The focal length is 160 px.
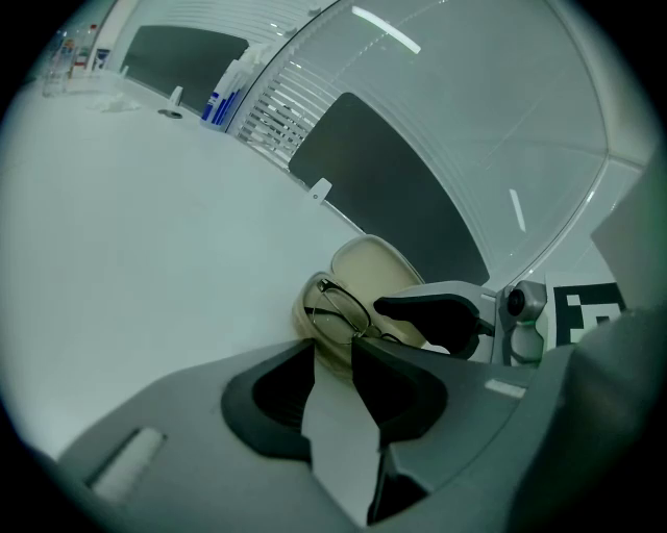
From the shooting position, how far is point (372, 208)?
39.7cm

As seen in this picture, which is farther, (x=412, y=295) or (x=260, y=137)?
(x=260, y=137)

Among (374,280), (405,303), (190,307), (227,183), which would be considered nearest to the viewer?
(190,307)

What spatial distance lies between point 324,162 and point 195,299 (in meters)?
0.376

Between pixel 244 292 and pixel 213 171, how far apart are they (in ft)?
0.680

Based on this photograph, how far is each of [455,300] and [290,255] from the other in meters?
0.176

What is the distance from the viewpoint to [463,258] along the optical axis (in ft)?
1.471

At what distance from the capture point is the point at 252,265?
141 millimetres

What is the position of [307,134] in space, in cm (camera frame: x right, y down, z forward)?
(-5.8, -30.1, 30.8)

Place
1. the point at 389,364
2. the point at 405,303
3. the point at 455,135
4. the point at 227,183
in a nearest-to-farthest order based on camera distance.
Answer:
1. the point at 389,364
2. the point at 405,303
3. the point at 227,183
4. the point at 455,135

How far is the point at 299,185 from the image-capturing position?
38.0cm

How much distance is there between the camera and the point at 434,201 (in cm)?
36.4

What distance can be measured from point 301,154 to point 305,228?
0.220 metres

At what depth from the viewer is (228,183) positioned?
193mm

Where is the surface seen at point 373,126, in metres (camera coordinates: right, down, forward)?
(0.092, -0.309, 0.284)

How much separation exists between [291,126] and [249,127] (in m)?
0.124

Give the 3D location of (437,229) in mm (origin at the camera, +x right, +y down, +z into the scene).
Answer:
(305, -97, 406)

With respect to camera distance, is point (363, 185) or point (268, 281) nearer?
point (268, 281)

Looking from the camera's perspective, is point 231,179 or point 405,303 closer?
point 405,303

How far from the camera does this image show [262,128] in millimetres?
331

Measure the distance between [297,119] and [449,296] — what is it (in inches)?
19.13

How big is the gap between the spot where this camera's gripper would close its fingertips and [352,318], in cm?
3.6

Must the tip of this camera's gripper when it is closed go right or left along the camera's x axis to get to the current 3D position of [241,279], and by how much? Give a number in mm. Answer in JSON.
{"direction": "left", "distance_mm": 87}

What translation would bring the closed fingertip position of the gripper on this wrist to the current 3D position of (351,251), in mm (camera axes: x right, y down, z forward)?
(11, -65, 48)

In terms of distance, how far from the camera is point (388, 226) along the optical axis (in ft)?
1.378

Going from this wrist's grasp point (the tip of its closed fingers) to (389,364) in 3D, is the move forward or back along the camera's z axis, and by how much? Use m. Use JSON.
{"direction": "back", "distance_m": 0.053}

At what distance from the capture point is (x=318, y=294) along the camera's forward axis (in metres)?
0.136
